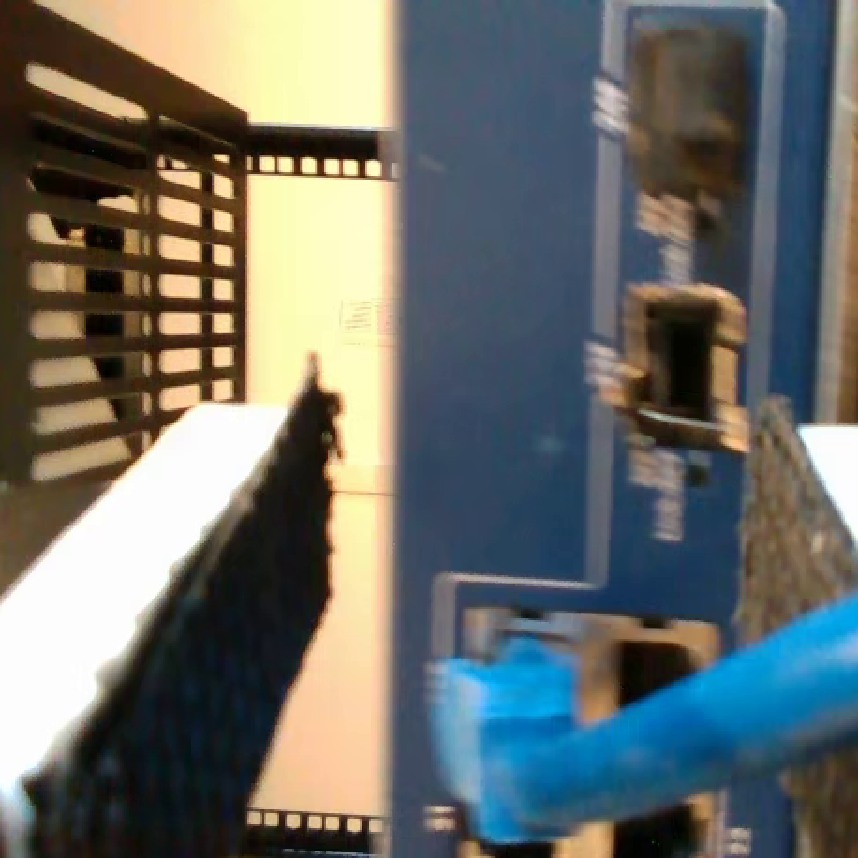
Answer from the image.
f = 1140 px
Q: What does the port at pixel column 686, row 332 measure across (centimeters)?
A: 1.3
Q: Can you tell how far the port at pixel column 686, row 332 is from the camera (centimeters)?
A: 12.6
